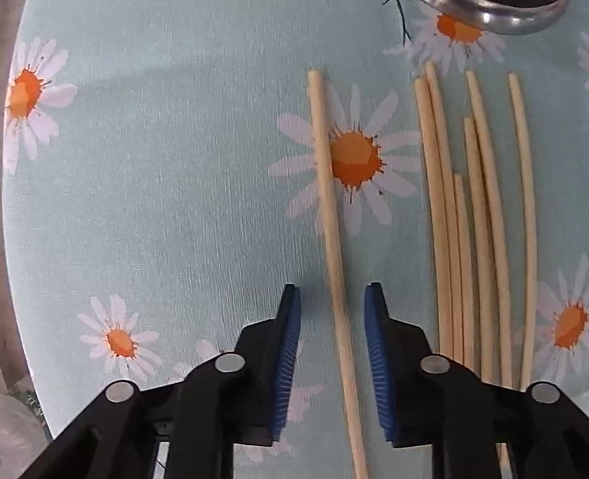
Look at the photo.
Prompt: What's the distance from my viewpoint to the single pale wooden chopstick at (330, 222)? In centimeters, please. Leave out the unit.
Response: 12.9

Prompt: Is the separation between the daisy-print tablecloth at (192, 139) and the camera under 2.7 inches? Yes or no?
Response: No.

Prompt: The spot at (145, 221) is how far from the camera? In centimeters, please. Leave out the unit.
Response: 12.9

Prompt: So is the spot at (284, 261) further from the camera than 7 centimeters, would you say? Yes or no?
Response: Yes.

